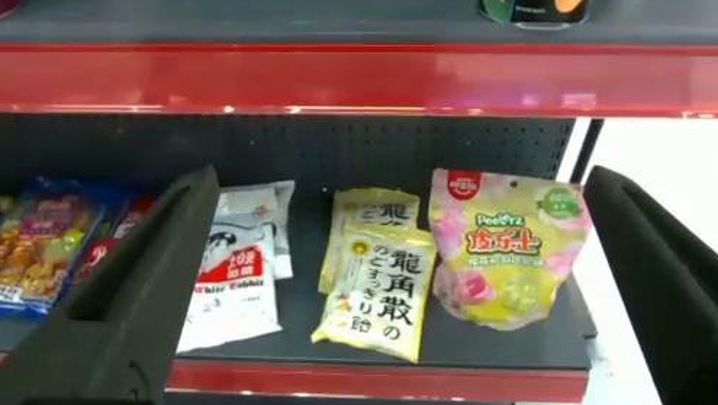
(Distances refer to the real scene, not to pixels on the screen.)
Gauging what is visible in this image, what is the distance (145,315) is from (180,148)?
2.264 ft

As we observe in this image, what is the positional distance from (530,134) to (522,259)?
8.80 inches

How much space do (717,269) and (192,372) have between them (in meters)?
0.60

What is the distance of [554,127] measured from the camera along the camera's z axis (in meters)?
0.67

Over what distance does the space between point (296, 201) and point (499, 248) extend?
1.146ft

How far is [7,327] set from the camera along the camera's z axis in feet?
2.05

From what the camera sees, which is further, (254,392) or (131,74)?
(254,392)

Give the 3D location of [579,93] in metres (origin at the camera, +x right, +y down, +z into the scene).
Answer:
(0.128, -0.063, 0.273)

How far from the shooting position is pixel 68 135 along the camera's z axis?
0.72 m

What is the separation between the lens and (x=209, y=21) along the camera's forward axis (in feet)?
0.96

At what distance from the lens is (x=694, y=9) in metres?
0.28

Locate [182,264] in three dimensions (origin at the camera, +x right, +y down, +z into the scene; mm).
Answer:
(-38, 14, 104)

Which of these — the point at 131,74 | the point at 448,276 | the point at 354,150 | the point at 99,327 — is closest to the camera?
the point at 99,327

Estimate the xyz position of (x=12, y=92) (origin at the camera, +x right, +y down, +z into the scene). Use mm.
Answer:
(-210, -67, 290)

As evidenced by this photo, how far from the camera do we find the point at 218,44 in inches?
10.68

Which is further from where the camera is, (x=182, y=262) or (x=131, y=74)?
(x=131, y=74)

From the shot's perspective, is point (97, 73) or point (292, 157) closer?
point (97, 73)

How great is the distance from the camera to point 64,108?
0.29m

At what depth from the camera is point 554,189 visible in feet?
1.62

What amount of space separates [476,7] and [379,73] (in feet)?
0.26

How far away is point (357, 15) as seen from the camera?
11.44 inches

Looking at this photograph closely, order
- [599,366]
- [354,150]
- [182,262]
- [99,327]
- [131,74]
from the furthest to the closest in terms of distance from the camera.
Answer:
[599,366] → [354,150] → [131,74] → [182,262] → [99,327]

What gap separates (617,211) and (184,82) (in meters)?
0.25
